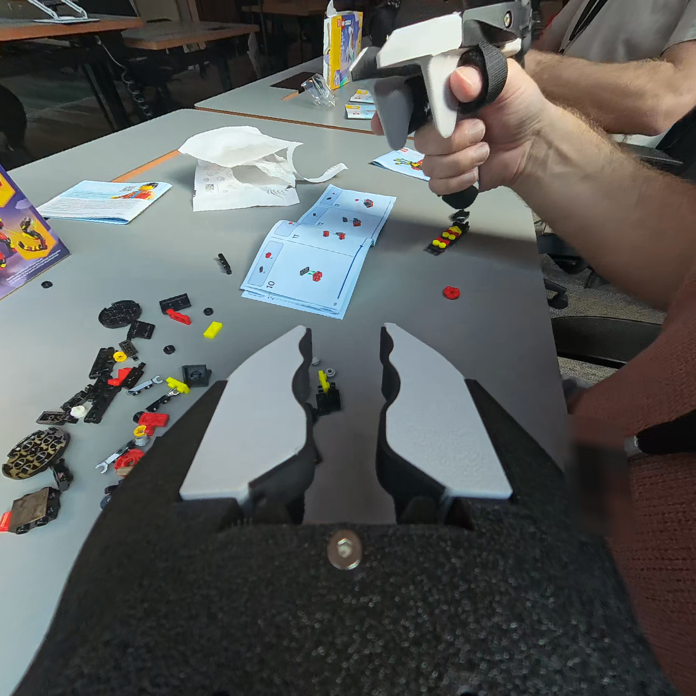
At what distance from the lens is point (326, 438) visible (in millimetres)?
197

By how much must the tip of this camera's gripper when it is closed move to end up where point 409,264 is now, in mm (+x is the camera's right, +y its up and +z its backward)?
(69, 83, -181)

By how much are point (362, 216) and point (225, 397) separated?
0.360 metres

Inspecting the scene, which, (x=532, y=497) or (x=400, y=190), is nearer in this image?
(x=532, y=497)

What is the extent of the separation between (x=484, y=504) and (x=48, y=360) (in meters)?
0.311

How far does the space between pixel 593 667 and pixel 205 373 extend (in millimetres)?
225

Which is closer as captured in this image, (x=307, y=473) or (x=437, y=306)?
(x=307, y=473)

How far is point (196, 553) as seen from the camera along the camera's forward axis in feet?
0.159

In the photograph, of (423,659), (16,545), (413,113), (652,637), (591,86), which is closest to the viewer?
(423,659)

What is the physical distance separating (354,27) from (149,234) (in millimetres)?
961

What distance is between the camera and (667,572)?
0.127 m

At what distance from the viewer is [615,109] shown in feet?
1.658

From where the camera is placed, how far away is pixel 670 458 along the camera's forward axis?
145 millimetres

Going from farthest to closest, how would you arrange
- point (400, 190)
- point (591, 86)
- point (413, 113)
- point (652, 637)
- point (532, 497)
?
point (591, 86)
point (400, 190)
point (413, 113)
point (652, 637)
point (532, 497)

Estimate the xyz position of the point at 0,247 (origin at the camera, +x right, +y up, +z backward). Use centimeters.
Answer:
(-30.7, 8.9, -25.8)

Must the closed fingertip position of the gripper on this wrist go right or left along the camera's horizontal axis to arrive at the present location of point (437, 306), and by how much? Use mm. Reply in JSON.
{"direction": "right", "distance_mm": 88}

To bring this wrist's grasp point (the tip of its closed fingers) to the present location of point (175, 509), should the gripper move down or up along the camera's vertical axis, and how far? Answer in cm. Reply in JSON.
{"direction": "down", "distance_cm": 4.2}

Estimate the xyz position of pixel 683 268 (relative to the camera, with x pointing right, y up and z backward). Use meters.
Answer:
(0.306, 0.073, -0.266)

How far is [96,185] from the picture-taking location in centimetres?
41.4

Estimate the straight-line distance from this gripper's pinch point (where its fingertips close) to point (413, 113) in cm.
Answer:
21.4

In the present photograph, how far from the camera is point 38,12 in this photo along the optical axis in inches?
51.64

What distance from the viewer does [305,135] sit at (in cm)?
59.3

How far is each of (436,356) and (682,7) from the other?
2.950 ft

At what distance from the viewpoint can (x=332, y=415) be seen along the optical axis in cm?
20.7

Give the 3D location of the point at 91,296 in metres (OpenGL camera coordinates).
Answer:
(-0.240, 0.048, -0.274)

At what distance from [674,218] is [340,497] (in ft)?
1.211

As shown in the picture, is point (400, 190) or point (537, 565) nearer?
point (537, 565)
